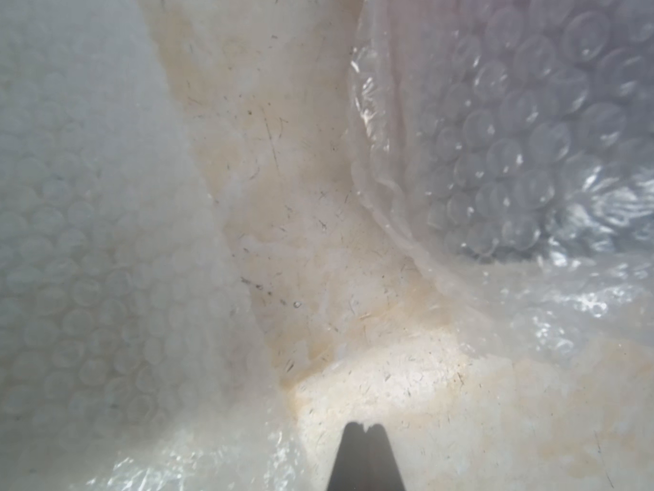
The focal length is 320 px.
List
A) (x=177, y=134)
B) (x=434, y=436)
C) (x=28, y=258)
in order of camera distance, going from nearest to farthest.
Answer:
1. (x=28, y=258)
2. (x=177, y=134)
3. (x=434, y=436)

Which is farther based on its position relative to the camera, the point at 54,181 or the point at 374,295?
the point at 374,295

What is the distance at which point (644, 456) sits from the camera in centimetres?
19.0

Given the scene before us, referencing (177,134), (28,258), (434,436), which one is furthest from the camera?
(434,436)

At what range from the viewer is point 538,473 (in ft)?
0.571

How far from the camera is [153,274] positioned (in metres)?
0.132

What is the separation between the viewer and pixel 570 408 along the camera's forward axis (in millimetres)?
179

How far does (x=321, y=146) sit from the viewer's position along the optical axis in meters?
0.149

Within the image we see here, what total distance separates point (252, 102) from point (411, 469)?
0.180 meters

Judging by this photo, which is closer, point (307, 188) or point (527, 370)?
point (307, 188)

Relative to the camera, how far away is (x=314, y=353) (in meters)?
0.149

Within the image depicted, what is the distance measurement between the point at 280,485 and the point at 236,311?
0.076m

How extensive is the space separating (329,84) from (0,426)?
17.5 centimetres

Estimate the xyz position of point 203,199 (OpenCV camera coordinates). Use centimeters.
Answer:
(-5.2, -1.8, 13.9)

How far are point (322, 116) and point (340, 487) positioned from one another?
0.132 m

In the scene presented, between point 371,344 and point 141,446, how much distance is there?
3.98 inches

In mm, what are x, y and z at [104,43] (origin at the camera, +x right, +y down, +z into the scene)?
(-87, -74, 131)

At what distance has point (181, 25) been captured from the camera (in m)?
0.138

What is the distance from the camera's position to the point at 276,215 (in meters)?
0.146

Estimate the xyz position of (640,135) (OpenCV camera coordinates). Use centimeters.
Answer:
(6.1, -2.0, 5.8)

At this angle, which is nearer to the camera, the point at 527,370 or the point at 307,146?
the point at 307,146

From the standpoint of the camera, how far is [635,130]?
0.058 m

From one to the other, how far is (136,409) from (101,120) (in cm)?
10.5
